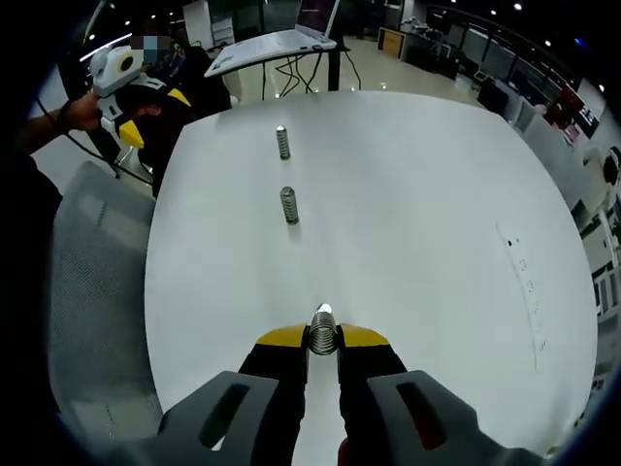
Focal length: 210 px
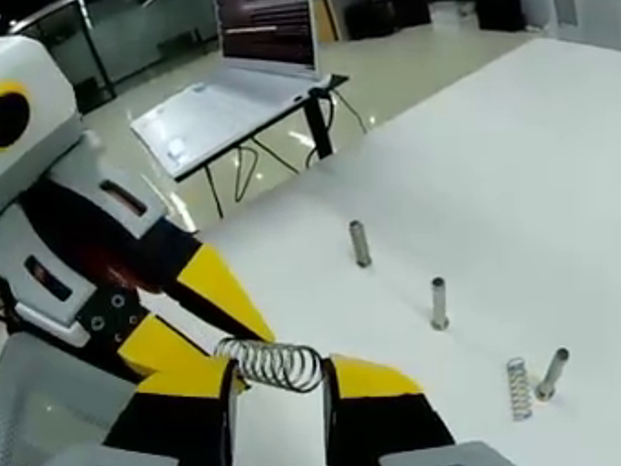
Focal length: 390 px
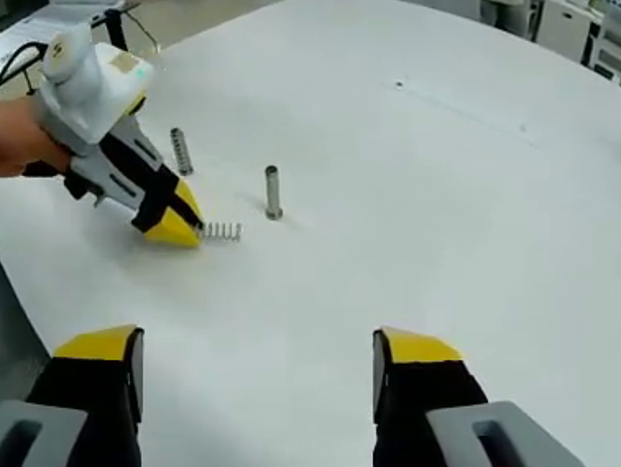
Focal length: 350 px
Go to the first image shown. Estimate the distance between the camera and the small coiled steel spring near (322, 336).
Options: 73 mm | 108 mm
108 mm
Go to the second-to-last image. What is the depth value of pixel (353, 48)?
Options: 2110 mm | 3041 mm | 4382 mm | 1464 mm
4382 mm
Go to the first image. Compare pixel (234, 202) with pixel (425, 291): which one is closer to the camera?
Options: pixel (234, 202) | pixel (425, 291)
pixel (425, 291)
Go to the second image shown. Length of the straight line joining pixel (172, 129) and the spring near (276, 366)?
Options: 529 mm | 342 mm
529 mm
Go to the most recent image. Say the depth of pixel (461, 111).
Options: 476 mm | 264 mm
476 mm
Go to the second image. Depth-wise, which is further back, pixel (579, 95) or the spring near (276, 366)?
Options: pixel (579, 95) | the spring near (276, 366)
pixel (579, 95)
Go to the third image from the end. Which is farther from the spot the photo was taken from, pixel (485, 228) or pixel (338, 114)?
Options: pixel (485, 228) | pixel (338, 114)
pixel (338, 114)
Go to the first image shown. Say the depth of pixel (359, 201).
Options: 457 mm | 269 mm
269 mm
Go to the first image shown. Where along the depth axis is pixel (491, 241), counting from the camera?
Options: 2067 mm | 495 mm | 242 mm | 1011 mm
242 mm
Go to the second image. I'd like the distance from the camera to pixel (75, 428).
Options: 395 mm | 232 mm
232 mm
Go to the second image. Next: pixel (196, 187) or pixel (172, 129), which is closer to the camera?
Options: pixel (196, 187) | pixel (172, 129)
pixel (172, 129)
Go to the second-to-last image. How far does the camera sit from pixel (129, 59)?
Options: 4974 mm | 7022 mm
4974 mm
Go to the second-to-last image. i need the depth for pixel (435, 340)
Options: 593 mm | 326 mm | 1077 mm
326 mm
